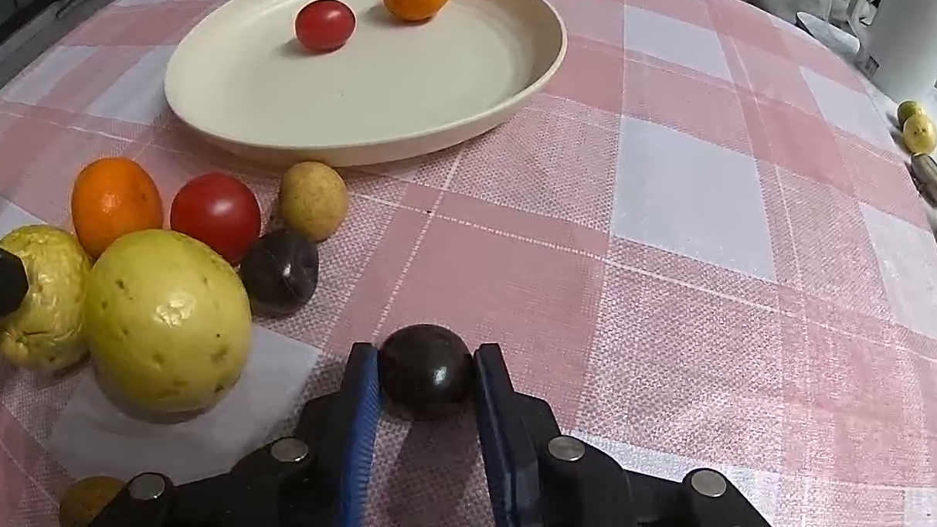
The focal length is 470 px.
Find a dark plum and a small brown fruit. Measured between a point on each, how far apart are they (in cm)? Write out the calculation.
Dark plum: at (427, 368), depth ≈ 11.5 cm
Small brown fruit: at (314, 198), depth ≈ 15.0 cm
Gap across the image ≈ 5.8 cm
Depth gap = 15.0 − 11.5 = 3.5 cm
Total distance = √(gap across the image² + depth gap²) = √(5.8² + 3.5²) = 6.8 cm
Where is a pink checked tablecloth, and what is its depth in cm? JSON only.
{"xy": [673, 268], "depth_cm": 15.3}
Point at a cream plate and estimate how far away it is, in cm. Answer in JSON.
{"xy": [503, 113], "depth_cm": 17.0}
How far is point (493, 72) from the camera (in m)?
0.22
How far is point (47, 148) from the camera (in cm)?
21.4
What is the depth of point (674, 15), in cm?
28.7
